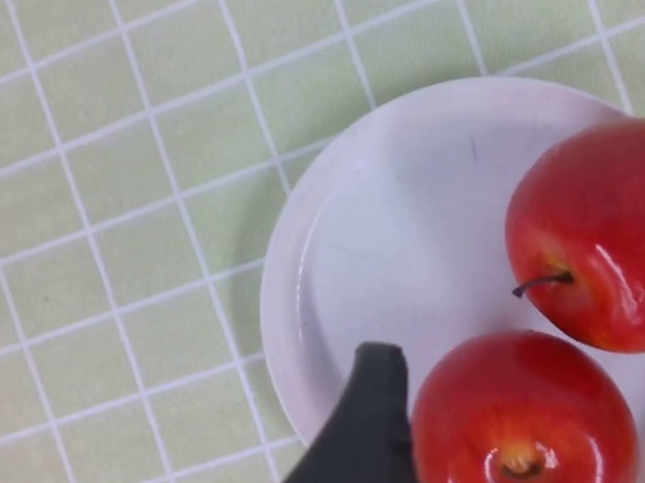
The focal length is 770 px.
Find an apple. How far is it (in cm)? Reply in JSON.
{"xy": [634, 221], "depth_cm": 23.6}
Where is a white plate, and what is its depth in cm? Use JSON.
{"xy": [385, 253], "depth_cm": 33.0}
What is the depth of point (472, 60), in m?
0.323
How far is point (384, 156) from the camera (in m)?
0.323
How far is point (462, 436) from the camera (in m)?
0.256
